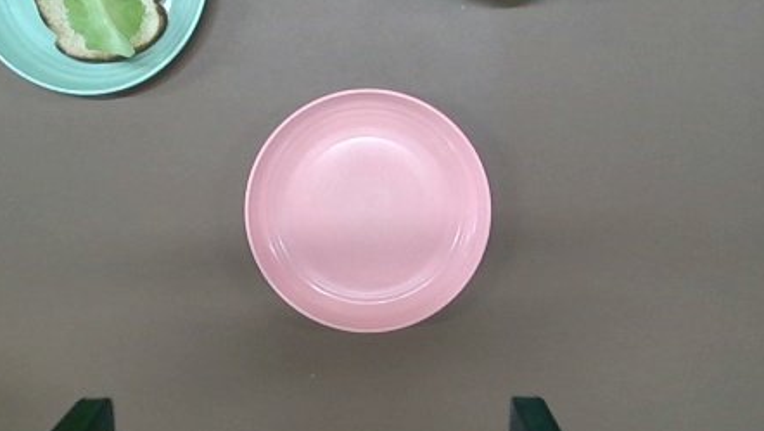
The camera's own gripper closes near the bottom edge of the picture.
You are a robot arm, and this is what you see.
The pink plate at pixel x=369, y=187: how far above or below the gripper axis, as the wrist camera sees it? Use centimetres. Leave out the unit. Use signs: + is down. -0.4
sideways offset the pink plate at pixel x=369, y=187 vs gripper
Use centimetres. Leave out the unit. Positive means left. -2.0
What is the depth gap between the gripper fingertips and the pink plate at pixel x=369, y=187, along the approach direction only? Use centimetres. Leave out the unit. 39.7
